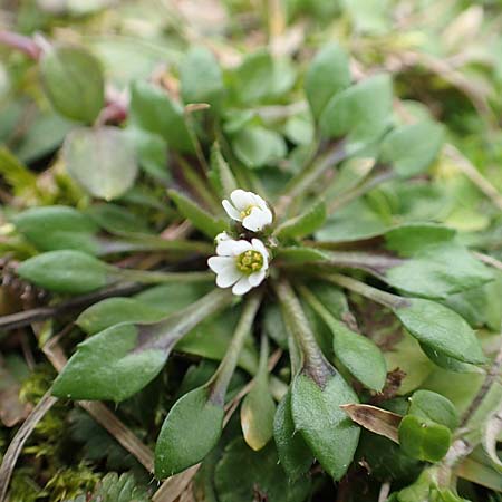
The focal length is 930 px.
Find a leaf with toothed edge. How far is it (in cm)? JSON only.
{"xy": [128, 353], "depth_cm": 6.6}
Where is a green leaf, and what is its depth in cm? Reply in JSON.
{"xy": [202, 408], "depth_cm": 6.4}
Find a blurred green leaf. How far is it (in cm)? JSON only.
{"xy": [65, 271], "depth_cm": 7.0}
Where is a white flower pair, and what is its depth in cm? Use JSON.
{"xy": [242, 252], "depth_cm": 6.5}
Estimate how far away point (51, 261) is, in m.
0.07
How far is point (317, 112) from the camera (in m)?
0.08
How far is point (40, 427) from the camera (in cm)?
6.9
